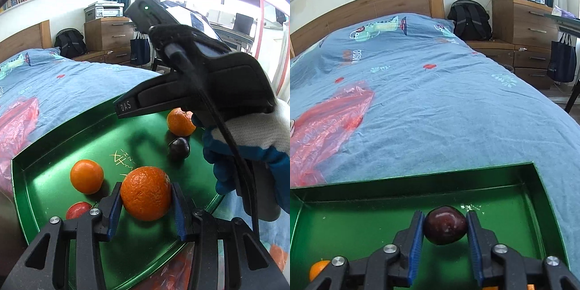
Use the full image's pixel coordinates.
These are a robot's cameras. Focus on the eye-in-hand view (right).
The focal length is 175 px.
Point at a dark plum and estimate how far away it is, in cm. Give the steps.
Position in the image: (445, 224)
Opposite edges: (438, 207), (451, 243)
Size in the image = sqrt((451 - 438)**2 + (243 - 207)**2) = 38 px
Actual size ~ 2.5 cm
Distance = focal length * actual size / size in the image = 175 * 2.5 / 38 = 11.5 cm
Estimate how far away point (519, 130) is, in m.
0.224
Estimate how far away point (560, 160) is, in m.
0.179
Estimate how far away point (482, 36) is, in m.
1.084
